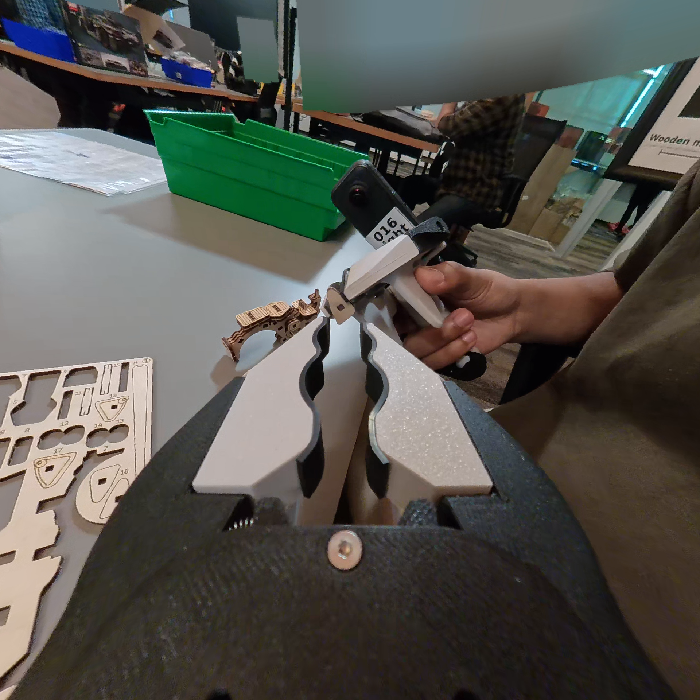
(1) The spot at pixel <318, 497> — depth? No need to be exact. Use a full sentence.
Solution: Along the camera's viewing axis, the spot at pixel <318, 497> is 17 centimeters out.
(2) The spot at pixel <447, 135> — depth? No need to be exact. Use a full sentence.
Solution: Along the camera's viewing axis, the spot at pixel <447, 135> is 153 centimeters out.
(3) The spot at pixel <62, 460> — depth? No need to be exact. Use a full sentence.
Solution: Along the camera's viewing axis, the spot at pixel <62, 460> is 16 centimeters out.
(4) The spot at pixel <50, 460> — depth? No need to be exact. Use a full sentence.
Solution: Along the camera's viewing axis, the spot at pixel <50, 460> is 15 centimeters out.
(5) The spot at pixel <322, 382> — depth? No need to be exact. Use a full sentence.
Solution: Along the camera's viewing axis, the spot at pixel <322, 382> is 10 centimeters out.
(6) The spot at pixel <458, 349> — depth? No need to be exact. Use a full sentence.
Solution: Along the camera's viewing axis, the spot at pixel <458, 349> is 22 centimeters out.
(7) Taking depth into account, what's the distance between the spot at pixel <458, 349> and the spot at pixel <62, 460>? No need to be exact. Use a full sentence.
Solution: A straight line from the spot at pixel <458, 349> to the spot at pixel <62, 460> would be 25 centimeters long.
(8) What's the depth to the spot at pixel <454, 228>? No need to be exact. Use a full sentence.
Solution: The scene depth at the spot at pixel <454, 228> is 201 centimeters.
